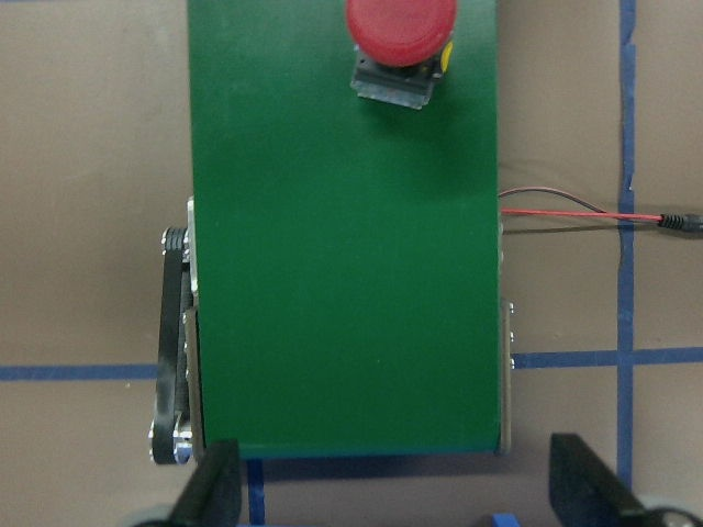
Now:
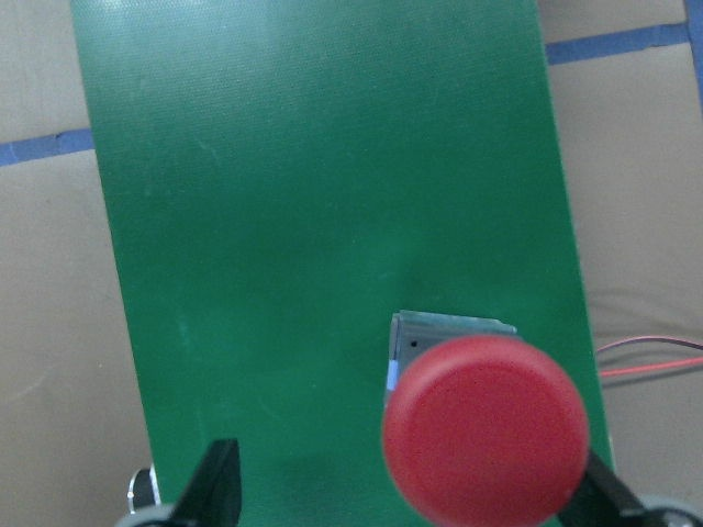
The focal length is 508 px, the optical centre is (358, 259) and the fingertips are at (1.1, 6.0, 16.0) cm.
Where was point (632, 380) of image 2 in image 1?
[534, 230]
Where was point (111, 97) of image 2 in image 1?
out of view
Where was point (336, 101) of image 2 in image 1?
out of view
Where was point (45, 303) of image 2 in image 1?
[110, 109]
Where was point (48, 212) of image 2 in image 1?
[124, 39]
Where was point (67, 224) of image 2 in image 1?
[137, 50]
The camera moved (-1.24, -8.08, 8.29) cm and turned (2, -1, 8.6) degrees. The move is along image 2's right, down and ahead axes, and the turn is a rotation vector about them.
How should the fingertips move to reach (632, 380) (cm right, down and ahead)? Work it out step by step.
Same point in image 1: (534, 230)
Lens distortion: small
With the camera's turn undone = (534, 230) rotated by (-2, 1, -8.6) degrees = (539, 221)
Disparity in y = 221 - 380 = -159 px
Pixels from centre = 221 - 259 = -38 px
Depth = (focal length * move down - pixels from centre * move ahead) / disparity = (508 * (-8.08) - (-38) * 8.29) / (-159) = (-4104.64 - (-315.02)) / (-159) = -3789.62 / (-159) = 23.8 cm
Right of the camera = (x - centre x) * depth / focal length = (632 - 358) * 23.8 / 508 = 12.8 cm
Down from the camera = (y - centre y) * depth / focal length = (380 - 259) * 23.8 / 508 = 5.7 cm
From the fingertips = (right, down, depth) - fingertips = (12.8, 5.7, 23.8) - (1.1, 6.0, 16.0) = (11.7, -0.3, 7.8) cm
Between the fingers? no
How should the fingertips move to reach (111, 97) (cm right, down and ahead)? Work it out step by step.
Same point in image 1: out of view, so can't triangulate
Depth ≈ 16.4 cm
Right of the camera = (x - centre x) * depth / focal length = (111 - 358) * 16.4 / 508 = -8.0 cm
Down from the camera = (y - centre y) * depth / focal length = (97 - 259) * 16.4 / 508 = -5.2 cm
From the fingertips = (right, down, depth) - fingertips = (-8.0, -5.2, 16.4) - (1.1, 6.0, 16.0) = (-9.1, -11.2, 0.4) cm
Between the fingers? no
